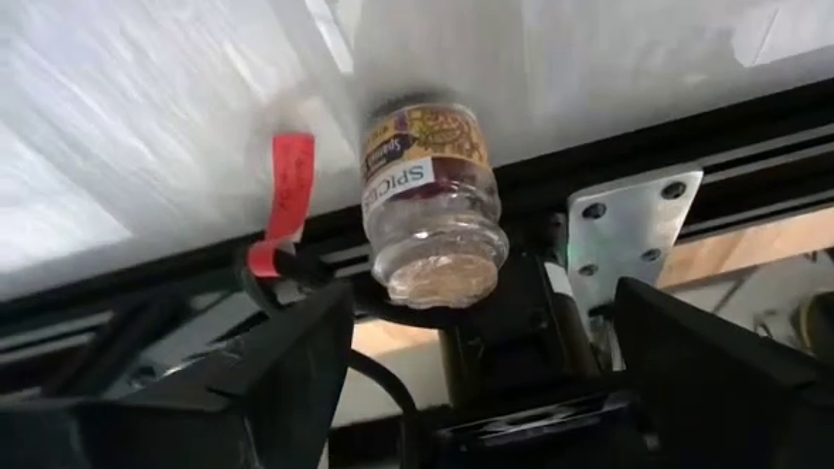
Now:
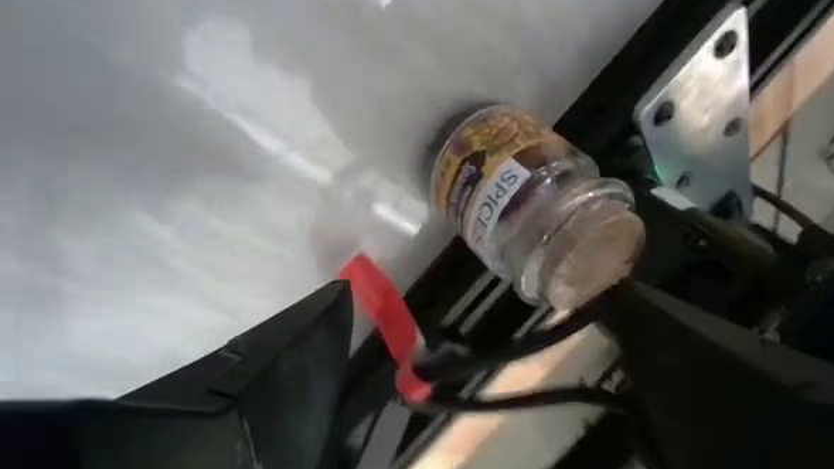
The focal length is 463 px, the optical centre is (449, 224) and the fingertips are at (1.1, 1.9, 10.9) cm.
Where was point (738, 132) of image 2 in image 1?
[652, 261]
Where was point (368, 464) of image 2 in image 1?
[193, 330]
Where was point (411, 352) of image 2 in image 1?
[283, 239]
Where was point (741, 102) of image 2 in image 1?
[666, 239]
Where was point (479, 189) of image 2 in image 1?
[390, 166]
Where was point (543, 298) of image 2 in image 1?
[386, 279]
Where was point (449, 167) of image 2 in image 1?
[383, 133]
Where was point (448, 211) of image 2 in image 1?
[362, 169]
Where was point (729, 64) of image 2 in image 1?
[669, 206]
